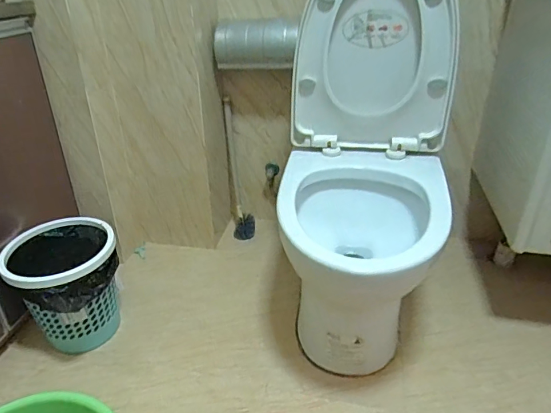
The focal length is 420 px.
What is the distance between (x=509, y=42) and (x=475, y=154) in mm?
317

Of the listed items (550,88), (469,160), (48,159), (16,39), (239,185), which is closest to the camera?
(550,88)

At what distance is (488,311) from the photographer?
1.16 meters

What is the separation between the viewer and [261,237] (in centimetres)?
144.7

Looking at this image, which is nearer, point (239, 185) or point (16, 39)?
point (16, 39)

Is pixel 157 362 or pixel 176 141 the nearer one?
pixel 157 362

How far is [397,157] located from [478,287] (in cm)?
46.2

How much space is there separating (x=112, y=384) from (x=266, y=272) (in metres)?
0.53

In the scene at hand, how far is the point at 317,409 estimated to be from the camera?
0.91 meters

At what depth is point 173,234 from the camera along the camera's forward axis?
1386 mm

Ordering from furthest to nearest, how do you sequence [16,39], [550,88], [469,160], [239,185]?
[239,185] → [469,160] → [16,39] → [550,88]

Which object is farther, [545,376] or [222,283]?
[222,283]

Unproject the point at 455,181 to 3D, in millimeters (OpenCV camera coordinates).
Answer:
(541, -78, 1362)

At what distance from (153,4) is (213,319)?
83.0 centimetres

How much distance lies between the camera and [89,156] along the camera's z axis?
3.824 ft

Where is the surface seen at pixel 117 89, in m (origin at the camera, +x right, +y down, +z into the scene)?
(-0.456, -0.336, 1.173)

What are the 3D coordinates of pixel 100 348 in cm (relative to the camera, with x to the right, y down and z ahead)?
(-45.5, 36.8, 105.4)

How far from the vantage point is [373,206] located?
1.06 meters

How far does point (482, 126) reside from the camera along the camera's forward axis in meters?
1.23

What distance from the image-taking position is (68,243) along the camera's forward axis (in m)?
1.05

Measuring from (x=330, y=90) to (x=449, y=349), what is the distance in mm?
676

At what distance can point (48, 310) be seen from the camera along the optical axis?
91.2 centimetres

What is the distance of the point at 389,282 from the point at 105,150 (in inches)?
32.81
